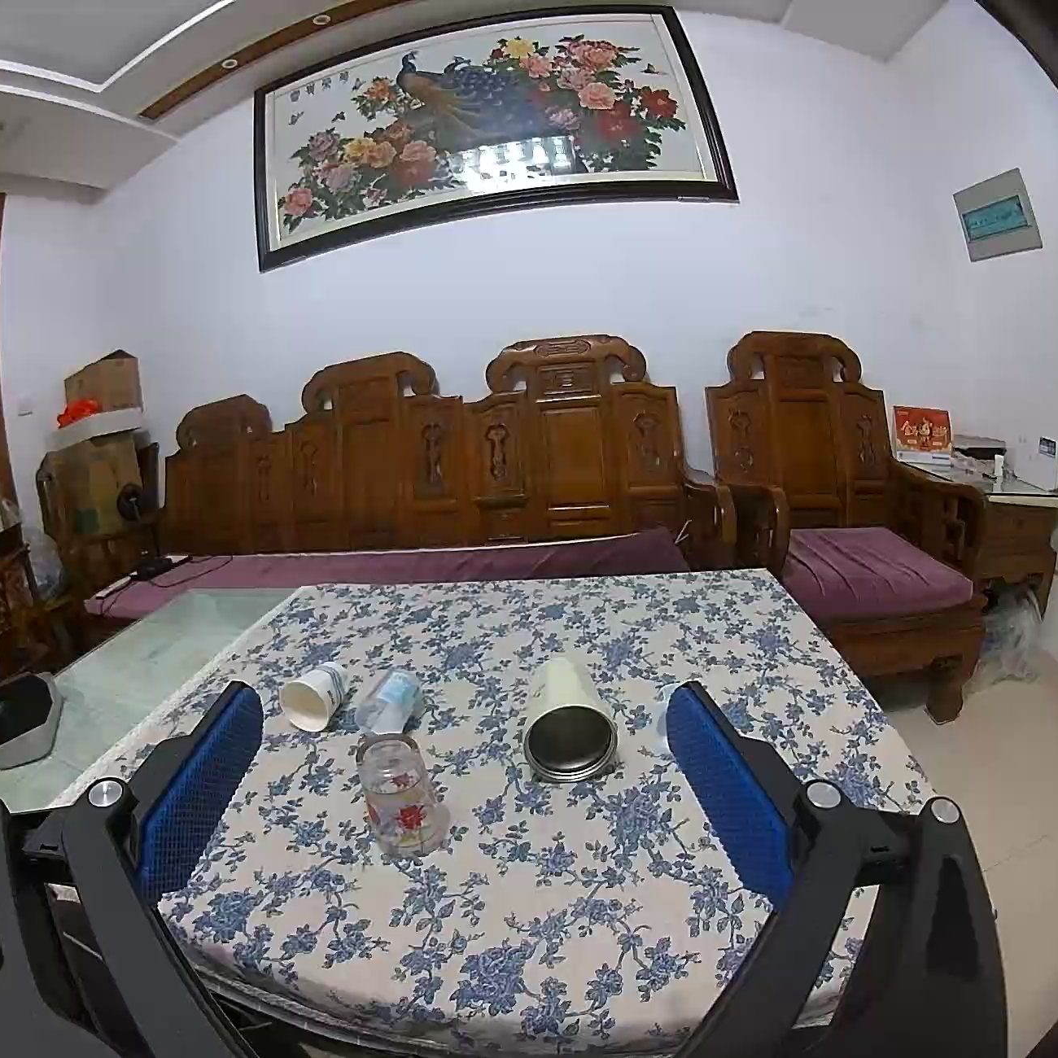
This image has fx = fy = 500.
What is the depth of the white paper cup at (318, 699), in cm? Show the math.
True size: about 6.4 cm
Edges: (305, 673), (329, 721)
Size in the image = sqrt((329 - 305)^2 + (721 - 673)^2) = 54 px
Depth = focal length * true size / size in the image = 500 * 6.4 / 54 = 59.3 cm
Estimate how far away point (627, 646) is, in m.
0.689
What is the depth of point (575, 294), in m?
1.478
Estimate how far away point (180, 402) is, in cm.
196.3
